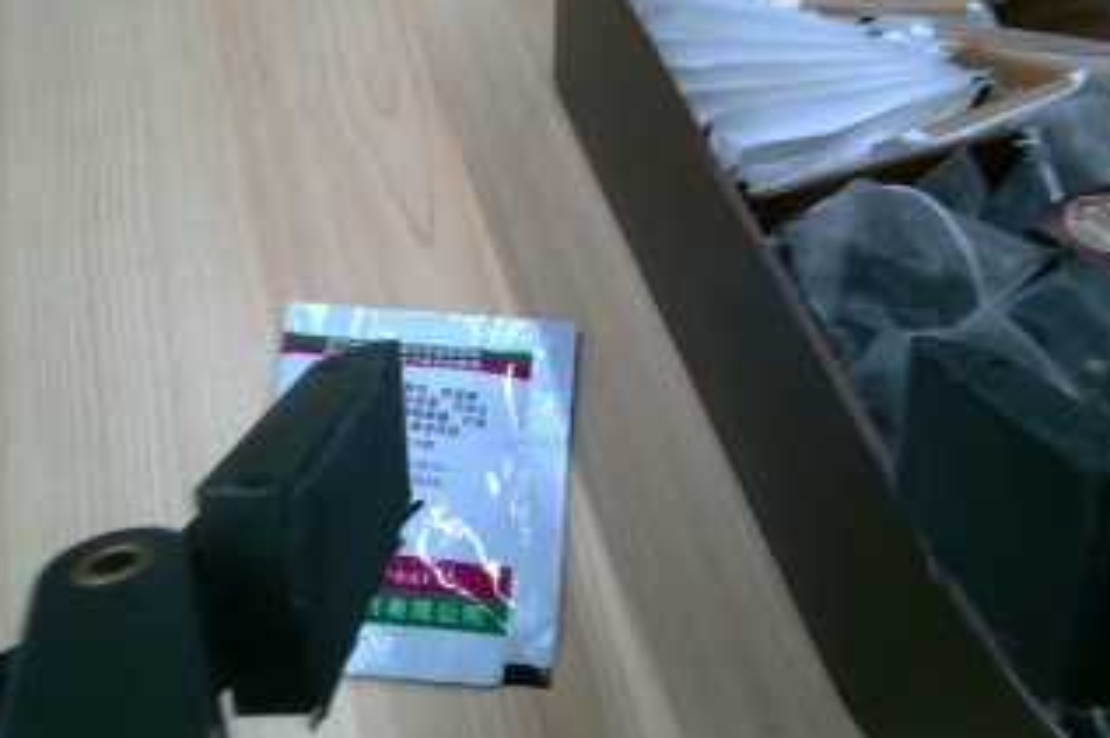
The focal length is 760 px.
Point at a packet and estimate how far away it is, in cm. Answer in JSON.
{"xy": [460, 620], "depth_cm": 15.7}
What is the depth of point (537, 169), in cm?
21.7
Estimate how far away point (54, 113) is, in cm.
21.7
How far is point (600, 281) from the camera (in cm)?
20.0
